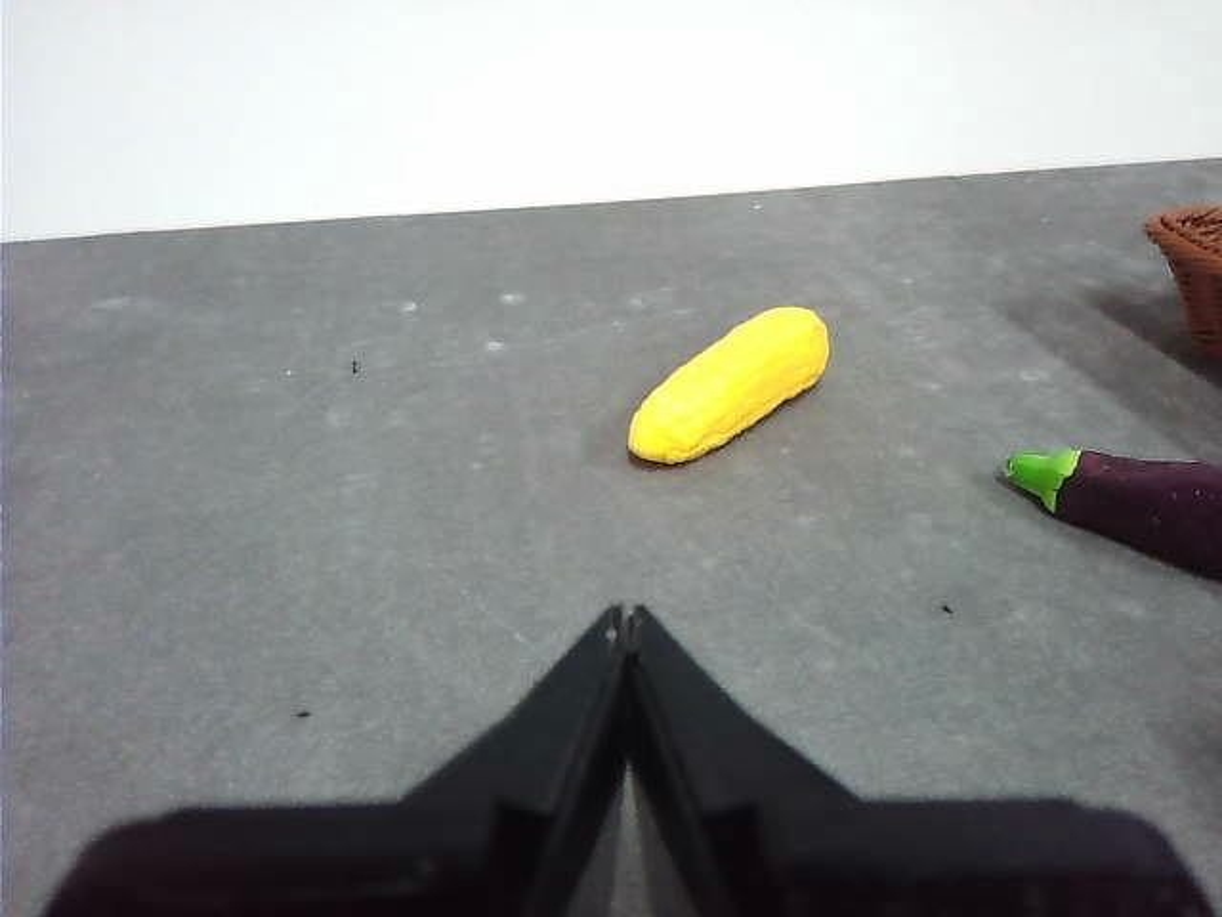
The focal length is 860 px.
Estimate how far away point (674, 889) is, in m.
0.088
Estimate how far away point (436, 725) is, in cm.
26.4
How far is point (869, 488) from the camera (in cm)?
37.1
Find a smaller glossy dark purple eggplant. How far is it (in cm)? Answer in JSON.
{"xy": [1142, 507], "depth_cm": 32.3}
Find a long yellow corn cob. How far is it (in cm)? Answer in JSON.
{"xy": [732, 383], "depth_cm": 38.3}
